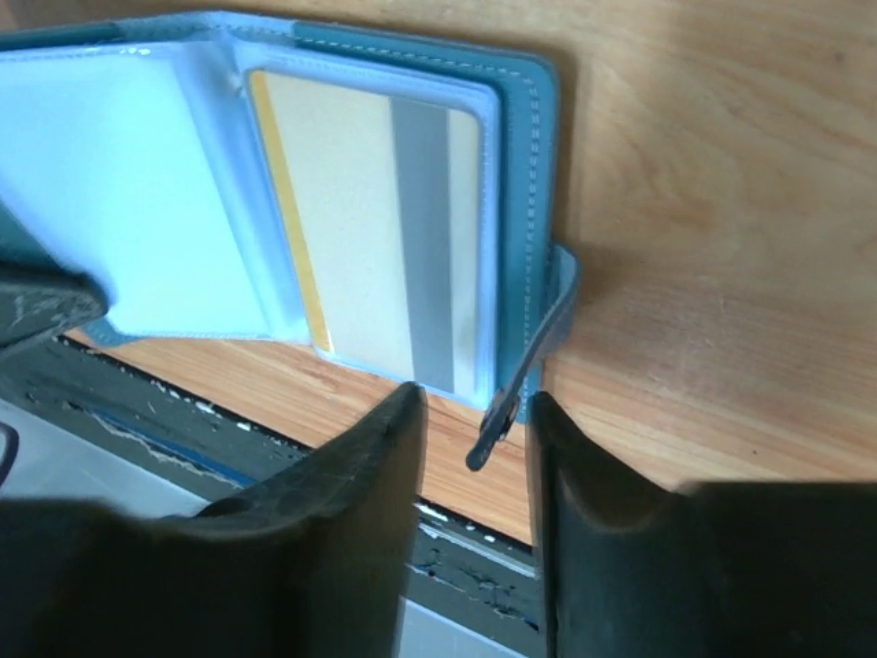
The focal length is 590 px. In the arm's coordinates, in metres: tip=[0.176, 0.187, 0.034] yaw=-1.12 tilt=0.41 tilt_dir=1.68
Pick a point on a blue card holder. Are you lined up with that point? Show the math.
Blue card holder: pixel (492, 82)
Spot straight below the gripper: (490, 368)
Error right in the picture ≈ 0.000 m
Error up in the picture ≈ 0.073 m
Picture right, in the arm's axes = (cos(yaw), sin(yaw)) = (cos(-1.12), sin(-1.12)) = (0.436, -0.900)
Picture up, in the arm's axes = (-sin(yaw), cos(yaw)) = (0.900, 0.436)
Move = error right × picture right + error up × picture up = 0.000 × (0.436, -0.900) + 0.073 × (0.900, 0.436) = (0.066, 0.032) m
Target = tip + move = (0.176, 0.187) + (0.066, 0.032) = (0.242, 0.219) m
Length of the move = √(0.066² + 0.032²) = 0.073 m
Lined up (within 0.02 m)? 0.073 ≥ 0.02, so no
